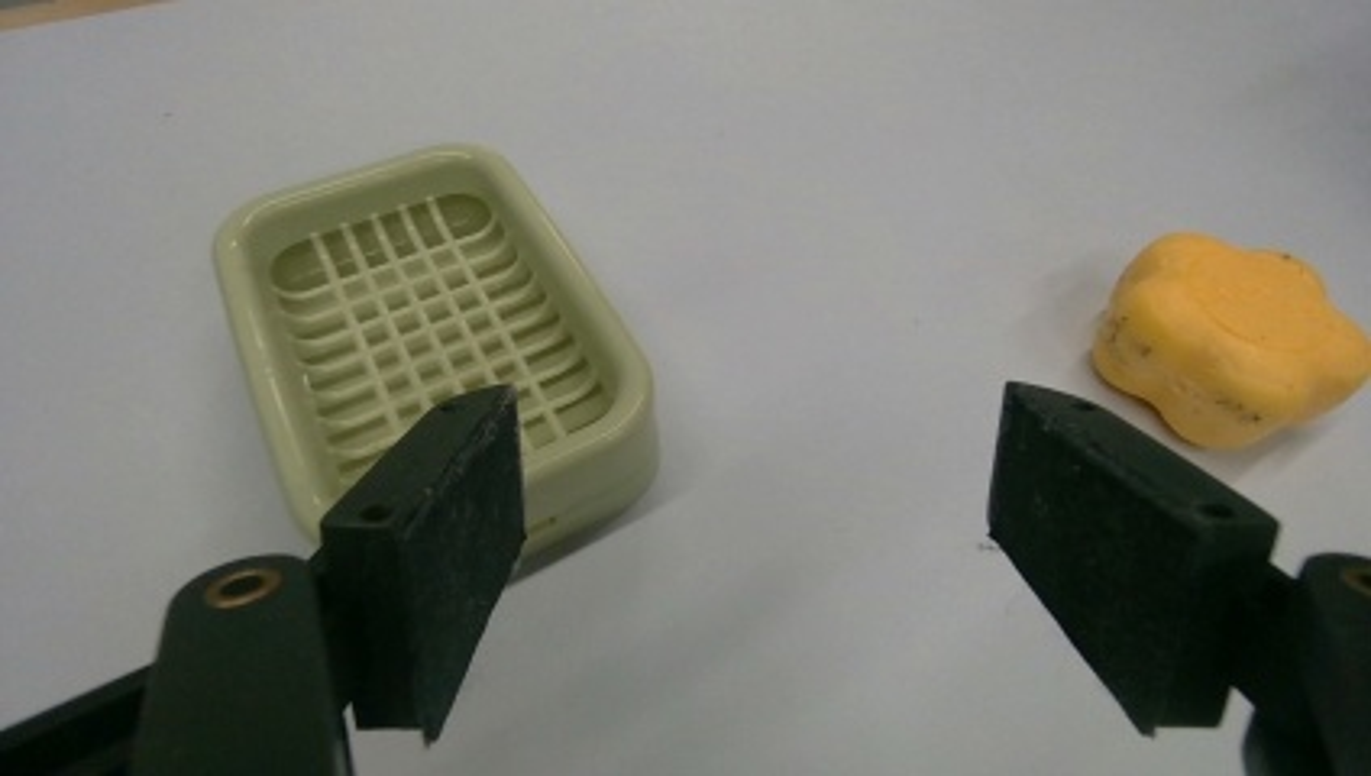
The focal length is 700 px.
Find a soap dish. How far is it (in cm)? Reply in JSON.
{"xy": [438, 341], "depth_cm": 19.2}
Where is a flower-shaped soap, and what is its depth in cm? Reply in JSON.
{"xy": [1230, 341], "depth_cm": 18.3}
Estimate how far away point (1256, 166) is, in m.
0.285
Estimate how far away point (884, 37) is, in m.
0.329
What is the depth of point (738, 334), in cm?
21.9
